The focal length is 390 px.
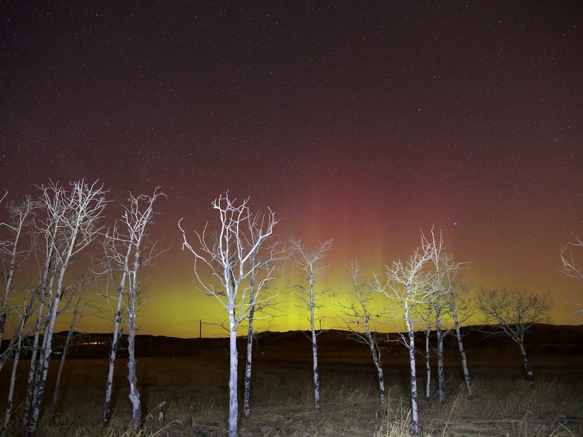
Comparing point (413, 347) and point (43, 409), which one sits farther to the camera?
point (43, 409)

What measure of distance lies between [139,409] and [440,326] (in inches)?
664

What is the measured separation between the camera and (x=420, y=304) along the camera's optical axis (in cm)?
1725

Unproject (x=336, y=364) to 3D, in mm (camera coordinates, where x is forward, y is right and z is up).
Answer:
(64438, 7455, -24360)

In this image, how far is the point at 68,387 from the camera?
41.9 metres

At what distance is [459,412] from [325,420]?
7123mm

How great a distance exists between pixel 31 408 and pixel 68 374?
4572cm

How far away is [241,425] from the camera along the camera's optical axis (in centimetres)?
1878

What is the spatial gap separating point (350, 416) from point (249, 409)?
5.54m

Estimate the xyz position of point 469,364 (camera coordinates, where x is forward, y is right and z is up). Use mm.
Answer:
(61500, 28325, -23249)

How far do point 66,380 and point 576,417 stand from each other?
51483mm

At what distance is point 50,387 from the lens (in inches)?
1654

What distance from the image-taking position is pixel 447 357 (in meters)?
74.2

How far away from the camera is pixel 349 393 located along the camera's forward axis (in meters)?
26.8

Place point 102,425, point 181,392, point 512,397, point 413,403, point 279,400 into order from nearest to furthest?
point 413,403 < point 102,425 < point 512,397 < point 279,400 < point 181,392

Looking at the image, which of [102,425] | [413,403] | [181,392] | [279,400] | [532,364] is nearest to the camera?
[413,403]

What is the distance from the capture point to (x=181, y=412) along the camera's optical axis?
21328mm

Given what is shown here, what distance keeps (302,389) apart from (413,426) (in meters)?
21.1

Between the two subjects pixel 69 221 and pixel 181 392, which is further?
pixel 181 392

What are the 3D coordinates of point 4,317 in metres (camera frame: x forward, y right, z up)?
(13.62, -10.12, -3.50)

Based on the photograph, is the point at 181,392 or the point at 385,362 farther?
the point at 385,362

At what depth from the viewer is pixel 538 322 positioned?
28203 mm

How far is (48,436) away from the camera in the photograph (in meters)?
14.1
